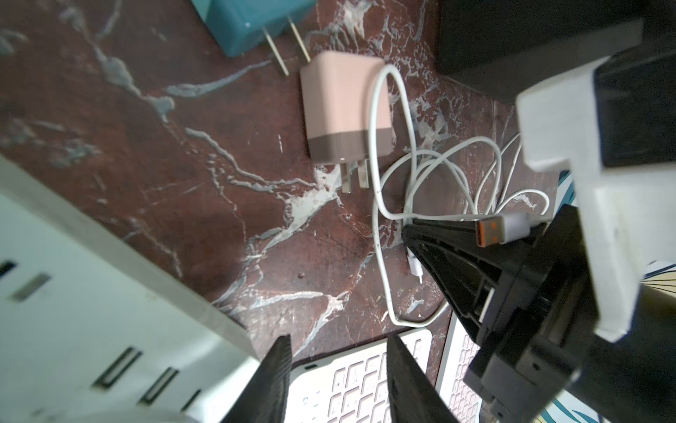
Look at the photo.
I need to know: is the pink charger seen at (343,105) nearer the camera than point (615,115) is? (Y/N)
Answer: N
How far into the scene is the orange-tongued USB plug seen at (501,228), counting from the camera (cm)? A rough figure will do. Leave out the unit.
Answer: 12
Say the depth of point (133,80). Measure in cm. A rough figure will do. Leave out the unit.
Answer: 8
